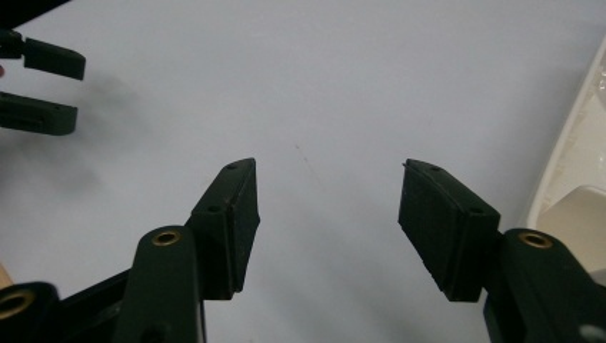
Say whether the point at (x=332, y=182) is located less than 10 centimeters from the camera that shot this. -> nope
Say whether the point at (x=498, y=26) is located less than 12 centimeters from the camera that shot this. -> nope
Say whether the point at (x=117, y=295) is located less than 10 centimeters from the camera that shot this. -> yep
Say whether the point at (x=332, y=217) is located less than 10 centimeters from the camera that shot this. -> nope
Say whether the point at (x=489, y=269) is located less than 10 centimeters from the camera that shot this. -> yep
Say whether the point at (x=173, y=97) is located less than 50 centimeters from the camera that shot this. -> yep
